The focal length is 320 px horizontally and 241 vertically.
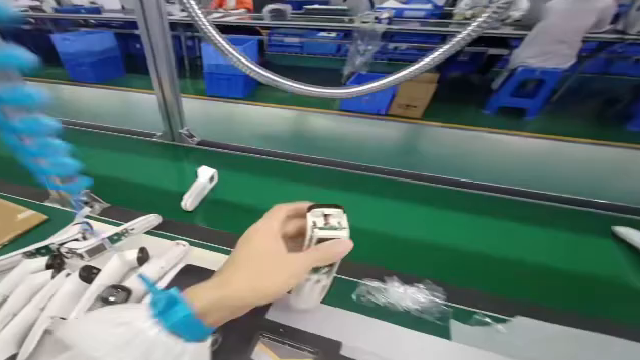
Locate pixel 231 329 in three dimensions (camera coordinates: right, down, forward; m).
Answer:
(-0.101, 0.232, 0.332)

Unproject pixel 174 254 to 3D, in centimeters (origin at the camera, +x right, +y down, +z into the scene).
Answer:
(-20.9, 14.1, 40.9)

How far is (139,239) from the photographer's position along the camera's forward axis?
0.425m

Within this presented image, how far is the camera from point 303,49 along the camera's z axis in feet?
16.559

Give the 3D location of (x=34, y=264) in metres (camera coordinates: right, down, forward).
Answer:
(-0.374, 0.144, 0.330)

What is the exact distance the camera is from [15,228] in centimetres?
41.6

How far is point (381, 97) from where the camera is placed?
299.8 centimetres

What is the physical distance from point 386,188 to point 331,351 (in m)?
0.426

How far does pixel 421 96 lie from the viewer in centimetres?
289.7

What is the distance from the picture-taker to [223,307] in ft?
0.674

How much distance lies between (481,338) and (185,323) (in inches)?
13.81

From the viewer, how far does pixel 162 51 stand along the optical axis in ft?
2.050

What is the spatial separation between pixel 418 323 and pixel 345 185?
365 mm

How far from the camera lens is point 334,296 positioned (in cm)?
40.5

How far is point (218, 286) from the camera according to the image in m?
0.209
